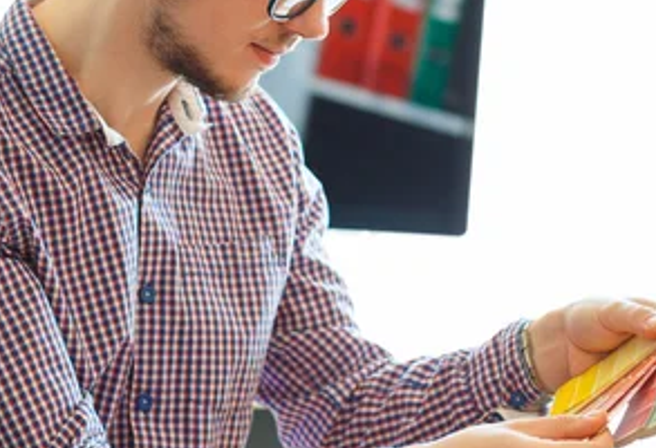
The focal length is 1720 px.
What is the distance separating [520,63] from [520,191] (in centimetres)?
23

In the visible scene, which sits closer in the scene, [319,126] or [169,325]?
[169,325]

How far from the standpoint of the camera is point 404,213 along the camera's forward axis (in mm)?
2087

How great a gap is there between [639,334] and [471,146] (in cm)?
54

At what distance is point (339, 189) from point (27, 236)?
63cm

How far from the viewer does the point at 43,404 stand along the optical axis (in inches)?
57.2

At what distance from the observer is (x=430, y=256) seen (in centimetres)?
320

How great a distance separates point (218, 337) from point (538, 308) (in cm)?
153

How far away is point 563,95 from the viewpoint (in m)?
3.09

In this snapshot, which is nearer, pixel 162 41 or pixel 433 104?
pixel 162 41

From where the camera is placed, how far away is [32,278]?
1.51m

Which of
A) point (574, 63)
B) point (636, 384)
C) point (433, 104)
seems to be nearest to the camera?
point (636, 384)

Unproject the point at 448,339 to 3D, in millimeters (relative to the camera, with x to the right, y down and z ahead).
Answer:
(218, 209, 3146)

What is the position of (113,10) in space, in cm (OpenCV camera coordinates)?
(-21, -21, 167)

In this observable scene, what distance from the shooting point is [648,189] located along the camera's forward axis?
10.1 ft

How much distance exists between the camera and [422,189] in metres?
2.08

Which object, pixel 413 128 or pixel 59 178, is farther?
pixel 413 128

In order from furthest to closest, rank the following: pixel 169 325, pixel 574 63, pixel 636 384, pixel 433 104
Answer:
pixel 574 63 → pixel 433 104 → pixel 169 325 → pixel 636 384

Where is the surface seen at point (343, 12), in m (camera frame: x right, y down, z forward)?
(0.02, -0.25, 2.06)

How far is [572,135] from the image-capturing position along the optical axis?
3103mm

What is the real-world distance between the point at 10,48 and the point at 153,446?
0.41m

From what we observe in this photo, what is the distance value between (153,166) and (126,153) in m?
0.04

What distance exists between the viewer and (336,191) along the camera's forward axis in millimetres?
2104
